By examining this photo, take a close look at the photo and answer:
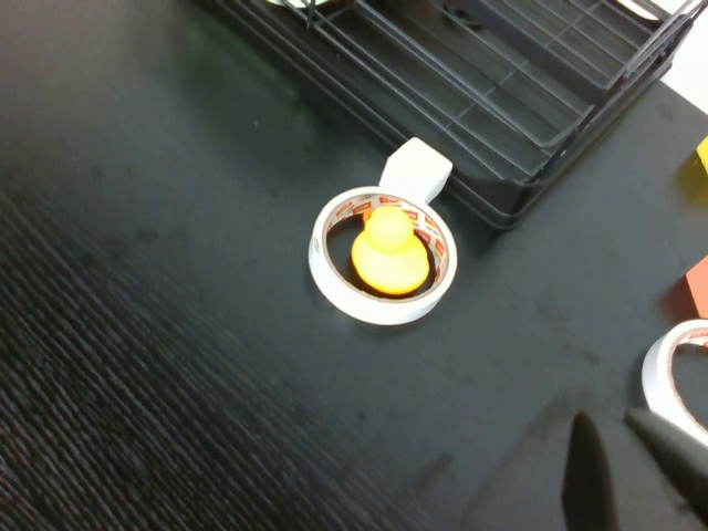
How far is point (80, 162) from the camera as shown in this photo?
42.1 centimetres

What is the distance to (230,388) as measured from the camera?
369mm

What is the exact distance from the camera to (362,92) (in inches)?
19.34

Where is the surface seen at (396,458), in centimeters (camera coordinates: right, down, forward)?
(2.5, 9.9, 37.2)

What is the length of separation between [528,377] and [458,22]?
1.035ft

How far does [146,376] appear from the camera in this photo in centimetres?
36.2

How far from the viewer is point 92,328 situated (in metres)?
0.369

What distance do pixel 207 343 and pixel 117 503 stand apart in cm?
9.5

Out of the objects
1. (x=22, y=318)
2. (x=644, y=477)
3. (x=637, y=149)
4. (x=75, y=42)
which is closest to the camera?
(x=644, y=477)

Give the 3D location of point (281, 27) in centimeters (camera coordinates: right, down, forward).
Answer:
(-5.3, -19.0, 50.8)

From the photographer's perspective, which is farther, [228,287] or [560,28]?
[560,28]

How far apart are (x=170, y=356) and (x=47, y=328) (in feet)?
0.217

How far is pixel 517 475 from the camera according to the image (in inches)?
15.14

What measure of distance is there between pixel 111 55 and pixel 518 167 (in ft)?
0.959

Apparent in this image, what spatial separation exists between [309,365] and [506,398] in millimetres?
122

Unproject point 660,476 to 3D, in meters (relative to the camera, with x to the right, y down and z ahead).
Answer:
(0.042, 0.027, 0.092)

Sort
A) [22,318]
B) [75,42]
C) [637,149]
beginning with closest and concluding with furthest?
[22,318] < [75,42] < [637,149]

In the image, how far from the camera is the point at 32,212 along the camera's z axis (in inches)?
15.54

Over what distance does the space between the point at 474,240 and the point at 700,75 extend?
32.9cm

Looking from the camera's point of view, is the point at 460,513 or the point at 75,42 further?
the point at 75,42

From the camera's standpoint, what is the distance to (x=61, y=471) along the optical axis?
328 millimetres

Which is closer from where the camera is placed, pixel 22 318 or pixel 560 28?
pixel 22 318

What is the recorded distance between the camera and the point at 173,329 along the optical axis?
379 mm
